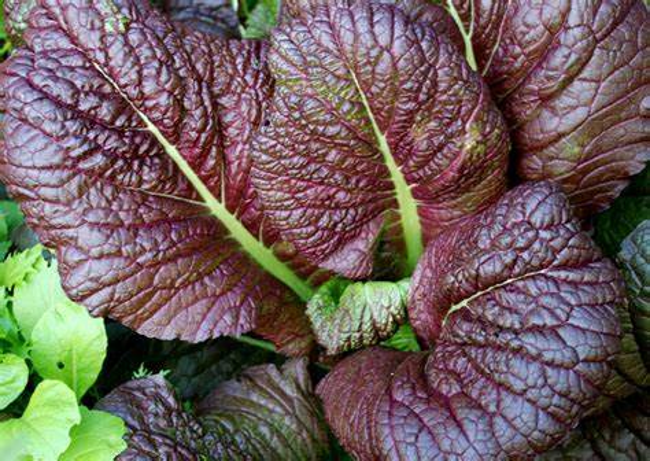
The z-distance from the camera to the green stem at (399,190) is 73.4 centimetres.
